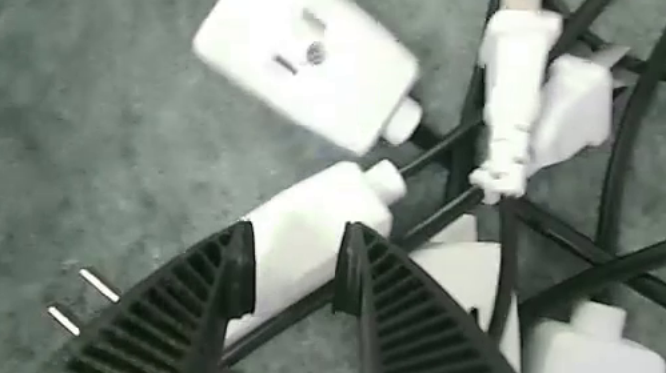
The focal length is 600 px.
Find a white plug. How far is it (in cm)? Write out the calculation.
Position in the image: (282, 32)
Opposite edges: (283, 113), (356, 6)
Apparent size = √((356 - 283)² + (113 - 6)²) = 130 px
Real size ≈ 3.1 cm
Distance = focal length × real size / apparent size = 600 × 3.1 / 130 = 14.3 cm
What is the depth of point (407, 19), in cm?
16.6
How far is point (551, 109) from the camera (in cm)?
14.6
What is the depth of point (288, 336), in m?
0.167
